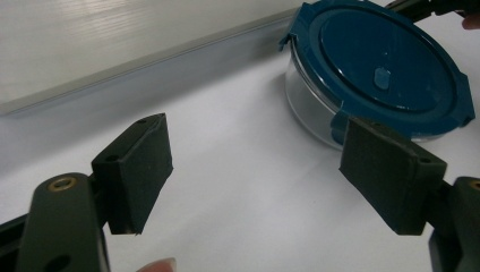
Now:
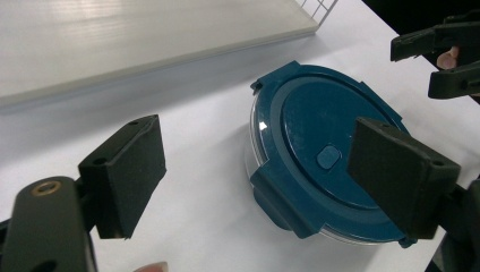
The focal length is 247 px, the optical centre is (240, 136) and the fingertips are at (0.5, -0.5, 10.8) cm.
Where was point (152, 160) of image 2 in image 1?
[160, 158]
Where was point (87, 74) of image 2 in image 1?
[95, 70]
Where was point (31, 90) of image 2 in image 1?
[40, 91]
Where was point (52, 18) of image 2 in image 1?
[57, 17]
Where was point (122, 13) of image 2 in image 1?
[126, 4]
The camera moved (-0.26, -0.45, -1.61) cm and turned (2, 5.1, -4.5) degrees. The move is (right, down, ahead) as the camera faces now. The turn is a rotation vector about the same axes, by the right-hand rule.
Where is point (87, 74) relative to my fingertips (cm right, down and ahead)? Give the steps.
Match in image 1: (95, 70)
Lens distortion: small
With the camera's turn undone = (95, 70) rotated by (-2, -5.1, 4.5) degrees = (71, 63)
Parallax in x = 71 − 87 = -16 px
Pixels from centre = 71 − 240 = -169 px
Depth = (focal length × move right − pixels from centre × move ahead) / parallax = (247 × (-0.26) − (-169) × (-1.61)) / (-16) = (-64.22 − 272.09) / (-16) = -336.31 / (-16) = 21.0 cm
Right of the camera = (x − centre x) × depth / focal length = (87 − 240) × 21.0 / 247 = -13.0 cm
Down from the camera = (y − centre y) × depth / focal length = (74 − 136) × 21.0 / 247 = -5.3 cm
Offset = (right, down, depth) − fingertips = (-13.0, -5.3, 21.0) − (0.5, -0.5, 10.8) = (-13.5, -4.8, 10.2) cm
Between the fingers? no
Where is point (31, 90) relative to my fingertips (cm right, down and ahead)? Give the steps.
Match in image 1: (40, 91)
Lens distortion: small
With the camera's turn undone = (40, 91) rotated by (-2, -5.1, 4.5) degrees = (7, 79)
Parallax in x = 7 − 31 = -24 px
Pixels from centre = 7 − 240 = -233 px
Depth = (focal length × move right − pixels from centre × move ahead) / parallax = (247 × (-0.26) − (-233) × (-1.61)) / (-24) = (-64.22 − 375.13) / (-24) = -439.35 / (-24) = 18.3 cm
Right of the camera ≈ -15.7 cm
Down from the camera ≈ -3.5 cm
Offset = (right, down, depth) − fingertips = (-15.7, -3.5, 18.3) − (0.5, -0.5, 10.8) = (-16.2, -3.0, 7.5) cm
Between the fingers? no
